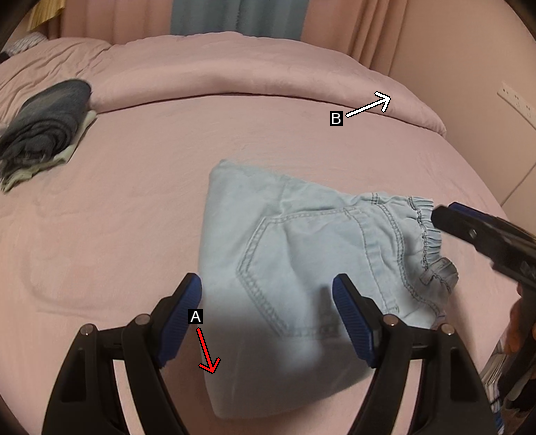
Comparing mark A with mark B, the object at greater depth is mark B.
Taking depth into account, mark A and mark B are 29 inches apart.
